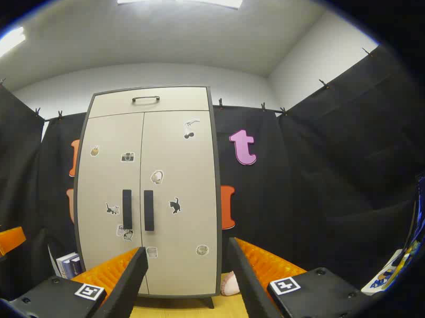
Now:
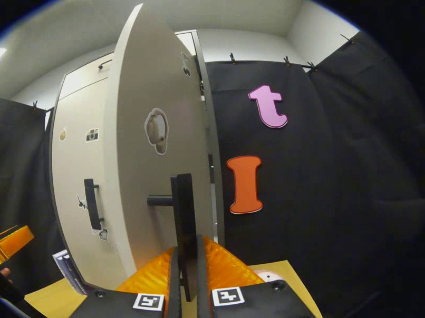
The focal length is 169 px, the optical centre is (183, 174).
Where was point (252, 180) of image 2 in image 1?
[228, 204]
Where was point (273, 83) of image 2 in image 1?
[249, 128]
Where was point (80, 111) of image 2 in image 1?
[113, 135]
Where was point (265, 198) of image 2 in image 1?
[237, 218]
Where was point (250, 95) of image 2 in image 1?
[230, 137]
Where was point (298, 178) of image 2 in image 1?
[263, 203]
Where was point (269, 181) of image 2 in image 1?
[240, 205]
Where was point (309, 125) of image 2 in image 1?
[273, 162]
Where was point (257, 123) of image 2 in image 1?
[233, 161]
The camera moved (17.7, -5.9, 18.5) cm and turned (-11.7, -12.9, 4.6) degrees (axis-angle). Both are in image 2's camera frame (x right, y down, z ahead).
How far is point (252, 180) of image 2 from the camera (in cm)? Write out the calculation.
Match in image 1: (228, 204)
Lens distortion: too large to triangulate
Depth ≈ 81.6 cm
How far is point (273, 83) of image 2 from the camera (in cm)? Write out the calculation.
Match in image 1: (249, 128)
Lens distortion: too large to triangulate
Depth ≈ 76.9 cm
